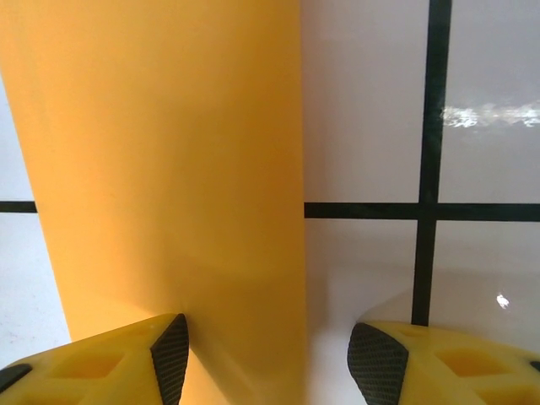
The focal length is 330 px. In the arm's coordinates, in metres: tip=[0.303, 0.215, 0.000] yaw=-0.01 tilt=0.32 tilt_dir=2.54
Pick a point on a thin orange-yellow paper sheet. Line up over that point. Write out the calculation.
Thin orange-yellow paper sheet: at (156, 109)
Where the gripper would land: (277, 329)
Error right in the picture ≈ -0.022 m
Error up in the picture ≈ 0.060 m
Picture right, in the arm's axes = (cos(yaw), sin(yaw)) = (cos(-0.01), sin(-0.01)) = (1.000, -0.010)
Picture up, in the arm's axes = (-sin(yaw), cos(yaw)) = (0.010, 1.000)
Move = error right · picture right + error up · picture up = -0.022 · (1.000, -0.010) + 0.060 · (0.010, 1.000) = (-0.021, 0.060) m
Goal = tip + move = (0.303, 0.215) + (-0.021, 0.060) = (0.282, 0.275) m
Distance to move = √((-0.021)² + 0.060²) = 0.064 m
Lined up to begin with (within 0.02 m)? 0.064 ≥ 0.02, so no
